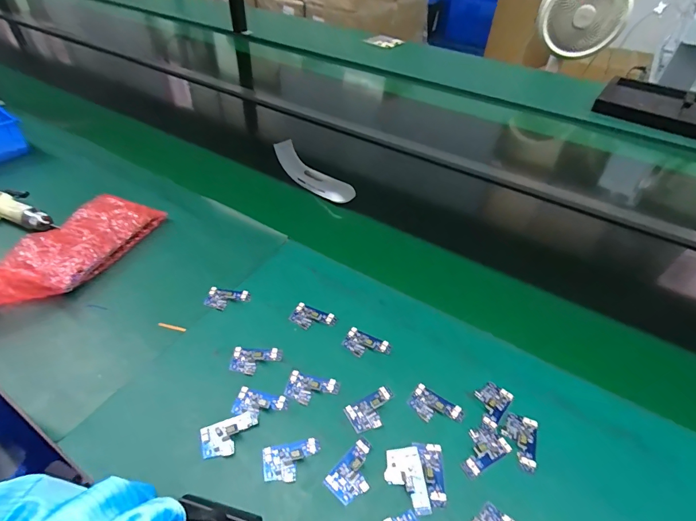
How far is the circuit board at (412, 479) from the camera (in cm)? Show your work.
Edge pixels: (403, 447), (419, 515)
True size: about 6.9 cm
Size in pixels = sqrt((419 - 403)^2 + (515 - 447)^2) = 70 px
Focal length: about 380 px
Distance = focal length * true size / size in pixels = 380 * 6.9 / 70 = 37.5 cm
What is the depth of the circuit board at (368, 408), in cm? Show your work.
Edge pixels: (348, 419), (392, 394)
True size: about 5.7 cm
Size in pixels = sqrt((392 - 348)^2 + (419 - 394)^2) = 51 px
Distance = focal length * true size / size in pixels = 380 * 5.7 / 51 = 42.5 cm
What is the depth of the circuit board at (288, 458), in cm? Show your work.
Edge pixels: (262, 461), (320, 448)
True size: about 6.0 cm
Size in pixels = sqrt((320 - 262)^2 + (461 - 448)^2) = 59 px
Distance = focal length * true size / size in pixels = 380 * 6.0 / 59 = 38.6 cm
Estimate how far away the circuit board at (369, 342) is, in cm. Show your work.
Edge pixels: (345, 335), (388, 353)
True size: about 5.9 cm
Size in pixels = sqrt((388 - 345)^2 + (353 - 335)^2) = 47 px
Distance = focal length * true size / size in pixels = 380 * 5.9 / 47 = 47.7 cm
